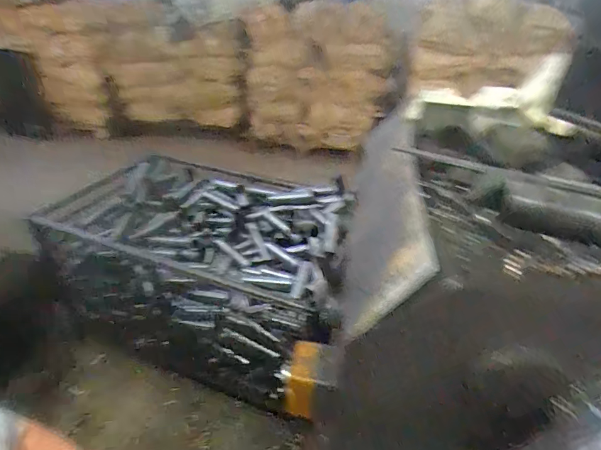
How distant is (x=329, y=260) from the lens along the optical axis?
134.8 centimetres

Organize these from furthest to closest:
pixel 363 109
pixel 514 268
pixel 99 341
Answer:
1. pixel 363 109
2. pixel 99 341
3. pixel 514 268

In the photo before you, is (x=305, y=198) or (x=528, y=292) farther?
(x=305, y=198)

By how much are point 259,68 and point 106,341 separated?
2.039m

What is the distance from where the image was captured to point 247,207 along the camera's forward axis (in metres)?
1.627

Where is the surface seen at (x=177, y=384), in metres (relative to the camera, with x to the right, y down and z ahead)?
(-0.452, 0.586, 1.458)

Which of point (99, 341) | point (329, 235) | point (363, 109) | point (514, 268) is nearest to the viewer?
point (514, 268)

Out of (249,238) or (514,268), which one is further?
(249,238)

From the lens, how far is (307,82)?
106.24 inches

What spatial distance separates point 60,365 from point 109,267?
448mm

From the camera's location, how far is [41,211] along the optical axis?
58.16 inches

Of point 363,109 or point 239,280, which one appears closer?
point 239,280

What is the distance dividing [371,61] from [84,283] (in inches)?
87.65

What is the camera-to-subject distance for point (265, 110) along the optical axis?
2.761 m

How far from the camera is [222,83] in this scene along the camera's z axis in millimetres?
2744

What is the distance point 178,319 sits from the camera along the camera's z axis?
1.350 m

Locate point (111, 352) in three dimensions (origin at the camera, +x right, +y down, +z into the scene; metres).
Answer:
(-0.708, 0.479, 1.485)

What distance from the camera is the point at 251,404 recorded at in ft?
4.600

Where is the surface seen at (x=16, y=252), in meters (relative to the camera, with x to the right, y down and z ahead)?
(-0.998, 0.096, 1.390)

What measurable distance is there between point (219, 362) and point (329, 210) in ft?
2.184

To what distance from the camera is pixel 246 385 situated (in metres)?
1.379

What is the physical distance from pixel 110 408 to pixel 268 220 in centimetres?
90.2

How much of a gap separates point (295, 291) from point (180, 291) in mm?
410
